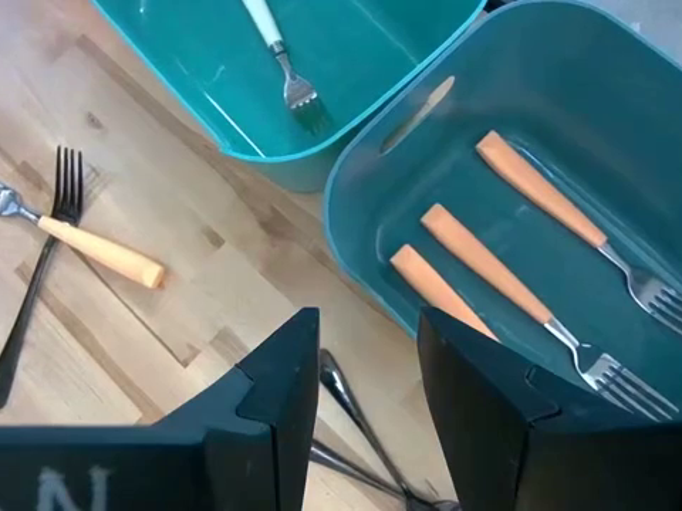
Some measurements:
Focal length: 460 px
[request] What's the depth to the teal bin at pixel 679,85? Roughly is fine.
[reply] Approximately 23 cm
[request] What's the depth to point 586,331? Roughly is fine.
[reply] Approximately 31 cm
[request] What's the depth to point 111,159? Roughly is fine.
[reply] Approximately 37 cm
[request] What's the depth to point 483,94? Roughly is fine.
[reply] Approximately 30 cm
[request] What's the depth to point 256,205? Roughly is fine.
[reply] Approximately 35 cm
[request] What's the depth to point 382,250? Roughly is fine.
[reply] Approximately 33 cm
